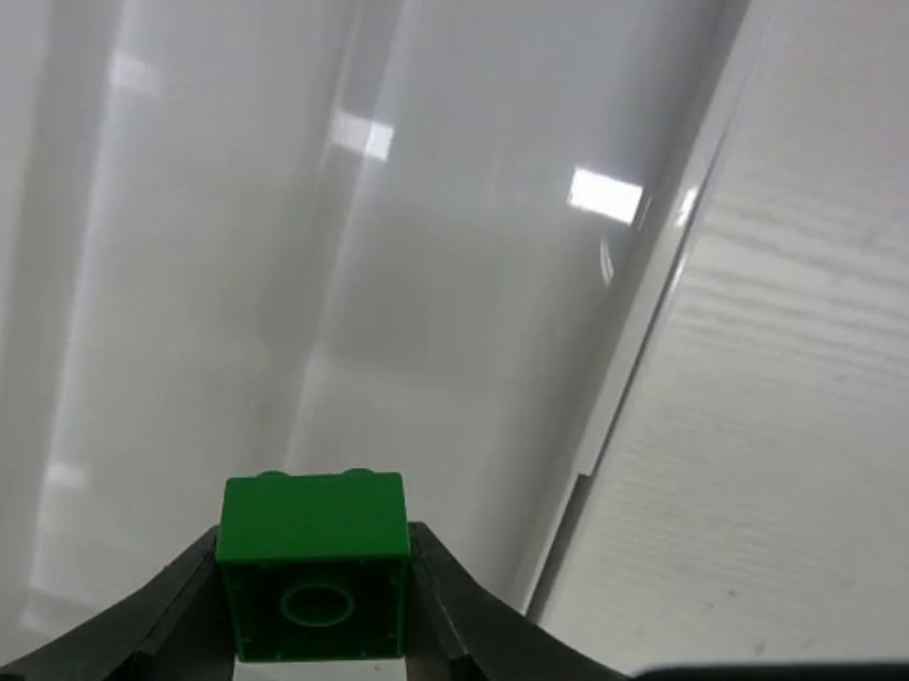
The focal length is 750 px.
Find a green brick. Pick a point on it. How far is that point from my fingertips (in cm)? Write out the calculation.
Where the fingertips would meet: at (322, 540), depth ≈ 14.9 cm
Green brick: at (317, 561), depth ≈ 12.0 cm
Ahead = object depth - fingertip depth = 12.0 - 14.9 = -2.9 cm
Right of the fingertips ≈ 0.0 cm
Down from the fingertips ≈ 0.0 cm
Total distance = sqrt(ahead^2 + right^2 + down^2) = sqrt((-2.9)^2 + 0.0^2 + 0.0^2) = 2.9 cm
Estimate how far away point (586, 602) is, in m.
0.22
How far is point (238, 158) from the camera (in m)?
0.21
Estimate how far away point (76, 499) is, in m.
0.25
